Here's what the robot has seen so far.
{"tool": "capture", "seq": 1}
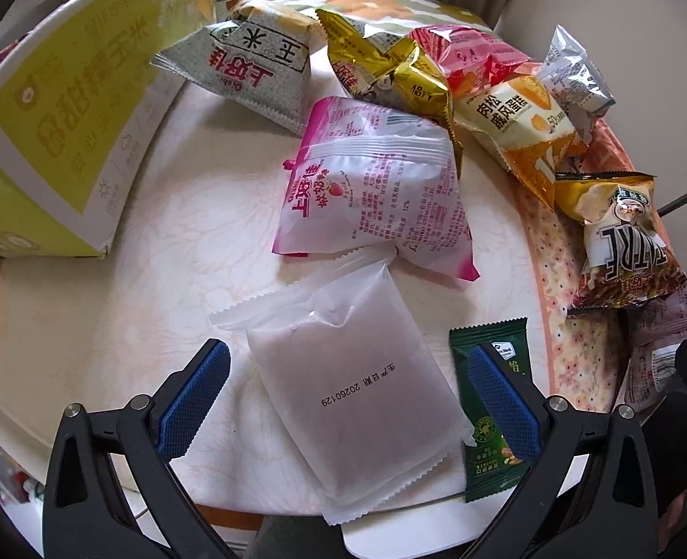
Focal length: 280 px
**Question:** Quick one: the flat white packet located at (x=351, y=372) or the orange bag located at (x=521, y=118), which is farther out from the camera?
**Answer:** the orange bag

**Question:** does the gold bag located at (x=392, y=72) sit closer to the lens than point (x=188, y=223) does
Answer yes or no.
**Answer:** yes

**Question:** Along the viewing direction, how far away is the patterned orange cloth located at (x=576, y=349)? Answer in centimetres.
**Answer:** 14.3 cm

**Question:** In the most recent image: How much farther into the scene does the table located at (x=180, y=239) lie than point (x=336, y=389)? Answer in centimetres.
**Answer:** 3.6 cm

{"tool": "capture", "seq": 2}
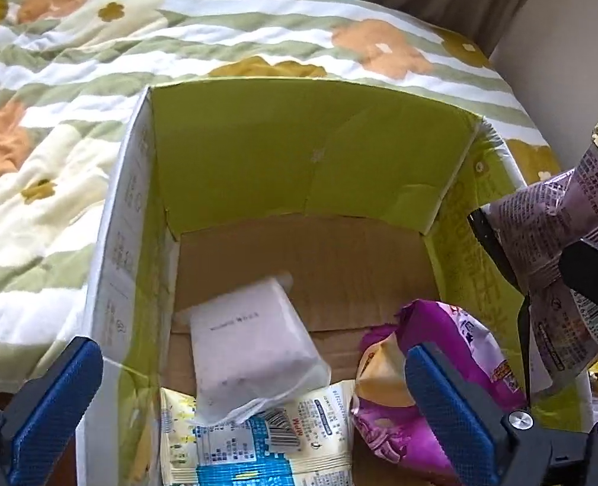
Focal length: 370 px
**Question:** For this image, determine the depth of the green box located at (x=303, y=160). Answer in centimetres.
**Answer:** 27.0 cm

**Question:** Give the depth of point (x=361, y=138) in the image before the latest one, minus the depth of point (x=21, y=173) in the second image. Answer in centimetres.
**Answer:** -34.2 cm

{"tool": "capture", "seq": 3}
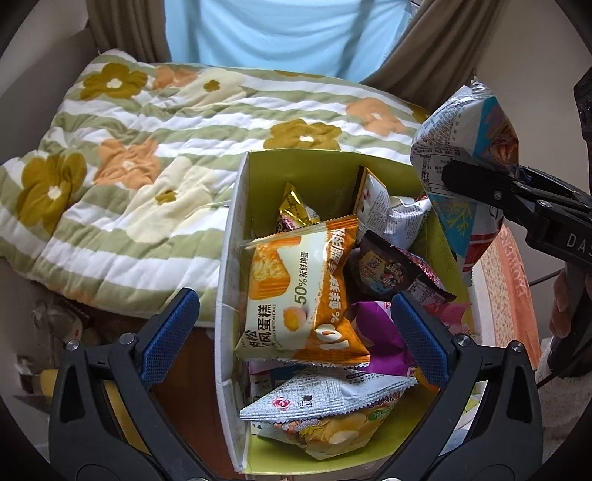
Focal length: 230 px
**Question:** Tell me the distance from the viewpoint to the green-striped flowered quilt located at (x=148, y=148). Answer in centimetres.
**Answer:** 58.9 cm

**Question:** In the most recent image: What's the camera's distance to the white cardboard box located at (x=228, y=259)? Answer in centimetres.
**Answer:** 17.5 cm

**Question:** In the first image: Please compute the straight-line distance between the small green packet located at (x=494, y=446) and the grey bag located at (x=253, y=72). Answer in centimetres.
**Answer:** 25.1 cm

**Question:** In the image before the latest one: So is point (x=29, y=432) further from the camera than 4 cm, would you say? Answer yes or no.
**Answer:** yes

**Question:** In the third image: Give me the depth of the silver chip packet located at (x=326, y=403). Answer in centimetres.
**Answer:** 11.6 cm

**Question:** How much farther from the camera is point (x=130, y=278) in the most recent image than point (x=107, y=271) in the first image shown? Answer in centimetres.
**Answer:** 26.6 cm

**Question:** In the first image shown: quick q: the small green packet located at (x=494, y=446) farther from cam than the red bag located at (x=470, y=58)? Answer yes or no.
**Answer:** no

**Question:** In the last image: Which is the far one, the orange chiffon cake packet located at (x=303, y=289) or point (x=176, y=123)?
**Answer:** point (x=176, y=123)

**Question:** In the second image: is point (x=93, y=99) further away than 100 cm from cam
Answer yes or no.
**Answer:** no

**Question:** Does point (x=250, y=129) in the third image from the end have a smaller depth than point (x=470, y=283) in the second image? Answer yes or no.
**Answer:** yes

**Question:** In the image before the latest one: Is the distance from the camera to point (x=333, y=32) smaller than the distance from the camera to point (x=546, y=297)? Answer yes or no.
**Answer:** no

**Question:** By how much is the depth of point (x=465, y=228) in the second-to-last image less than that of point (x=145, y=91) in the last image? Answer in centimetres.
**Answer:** 36.3 cm

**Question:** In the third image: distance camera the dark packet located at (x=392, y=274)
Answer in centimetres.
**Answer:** 20.2 cm

